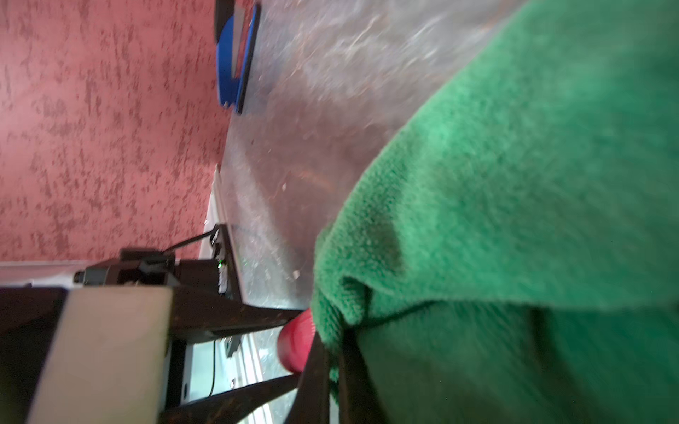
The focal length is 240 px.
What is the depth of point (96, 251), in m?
0.561
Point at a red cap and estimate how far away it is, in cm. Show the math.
Location: (294, 341)
Edge pixels: (286, 369), (303, 311)
Size in pixels = sqrt((303 - 286)^2 + (369 - 311)^2) = 60 px
Physical size ≈ 3.4 cm
Distance from the camera = focal length * physical size / size in pixels = 240 * 3.4 / 60 = 13.6 cm
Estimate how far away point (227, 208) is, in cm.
43.1
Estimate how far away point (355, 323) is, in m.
0.082
